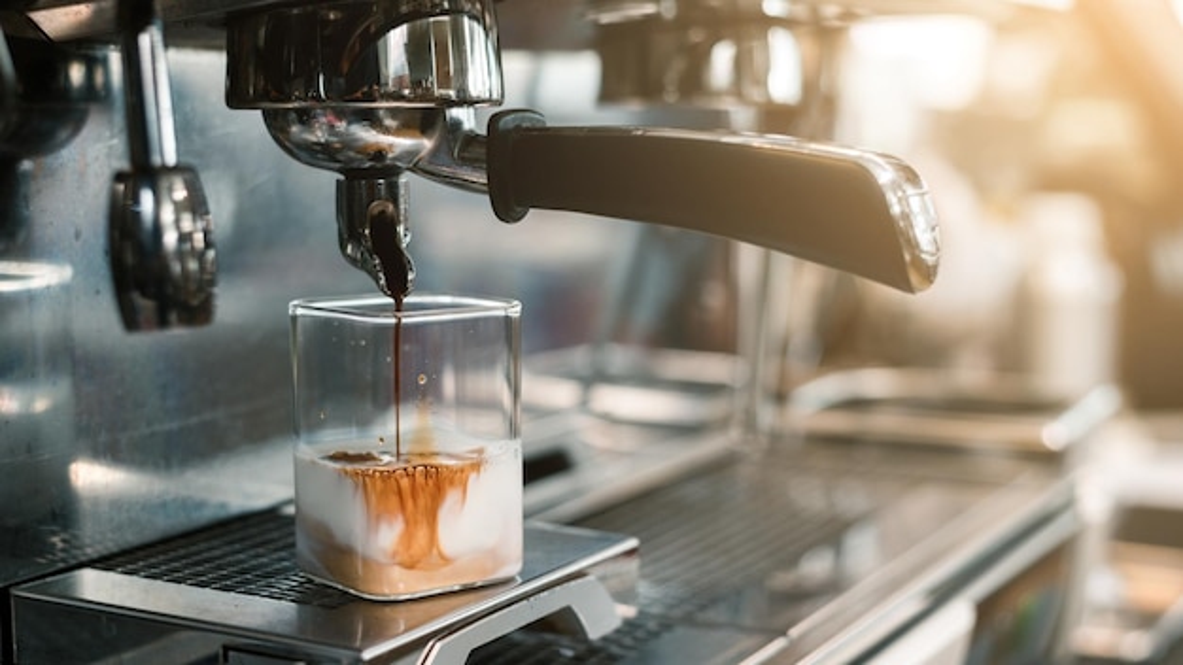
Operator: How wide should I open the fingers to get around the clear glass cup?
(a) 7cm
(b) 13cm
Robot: a
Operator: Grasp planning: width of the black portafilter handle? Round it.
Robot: 3cm
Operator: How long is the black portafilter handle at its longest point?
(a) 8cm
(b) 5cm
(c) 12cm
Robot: c
